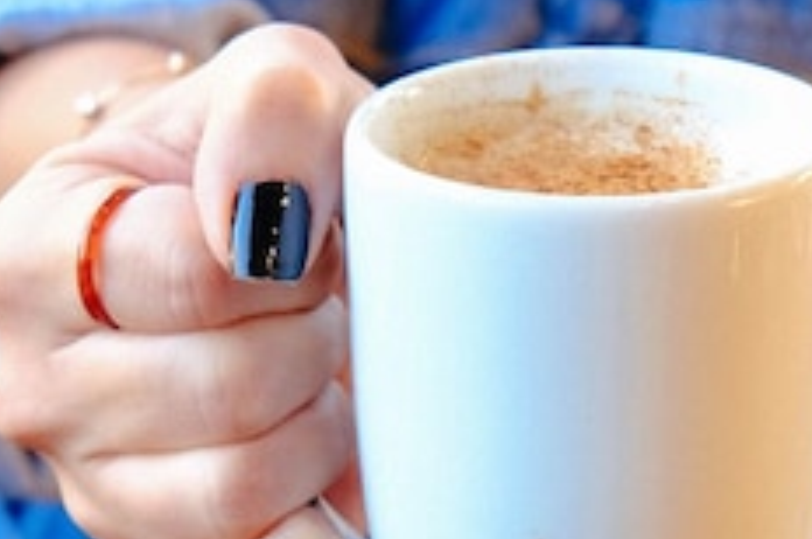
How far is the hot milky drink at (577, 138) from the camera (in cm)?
45.1
